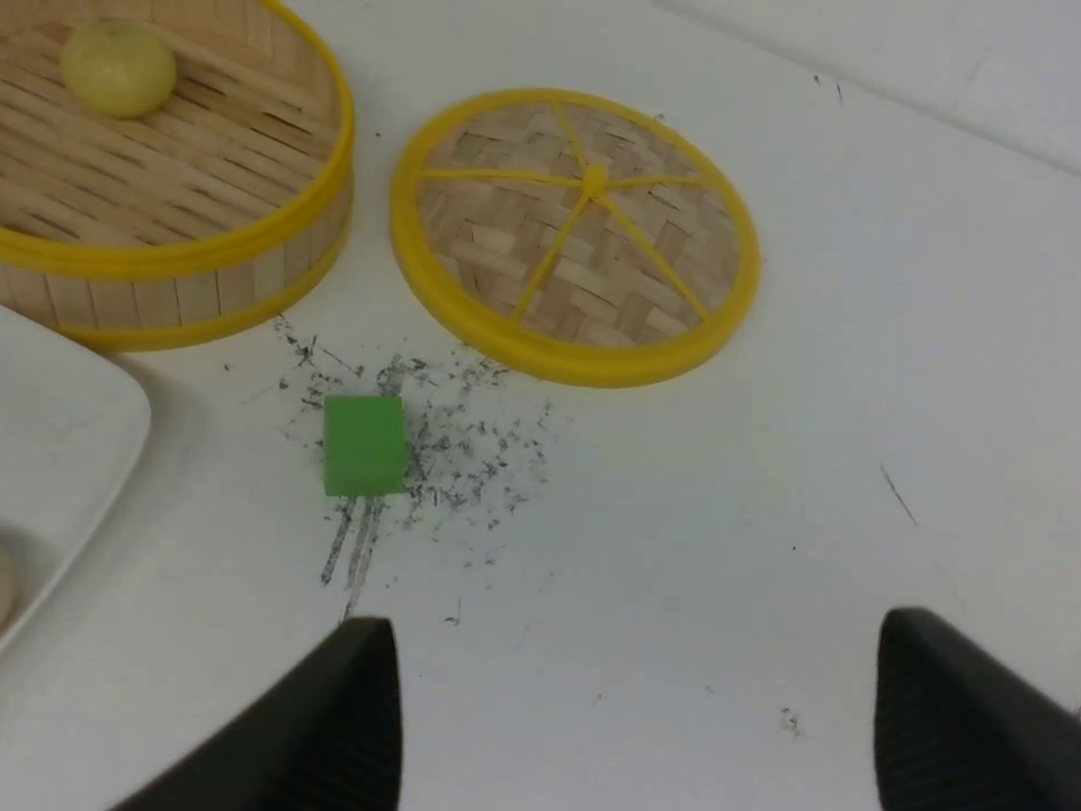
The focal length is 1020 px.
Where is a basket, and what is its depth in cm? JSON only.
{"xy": [149, 229], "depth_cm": 50.0}
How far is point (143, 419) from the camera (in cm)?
45.0
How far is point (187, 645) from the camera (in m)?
0.423
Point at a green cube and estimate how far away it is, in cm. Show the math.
Location: (364, 426)
Endpoints: (365, 397), (365, 496)
Size in pixels = 496 - 397 = 99 px
True size ~ 4.6 cm
Distance = focal length * true size / size in pixels = 1020 * 4.6 / 99 = 47.4 cm
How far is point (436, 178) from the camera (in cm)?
57.8
